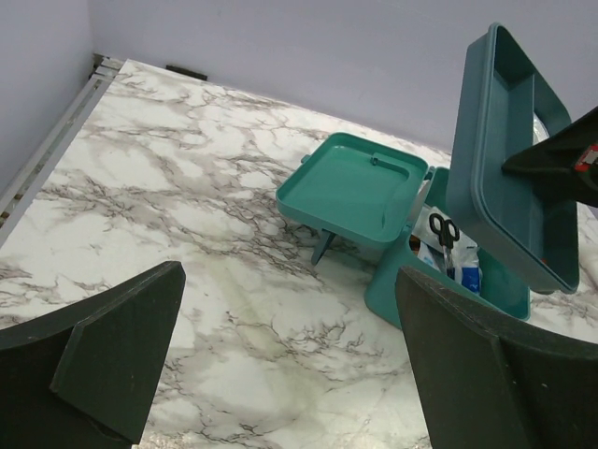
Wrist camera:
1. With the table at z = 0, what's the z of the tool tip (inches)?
I'd estimate 10.5 inches.
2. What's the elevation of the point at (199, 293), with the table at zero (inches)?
It's 0.0 inches up.
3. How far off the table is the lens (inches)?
It's 15.2 inches up.
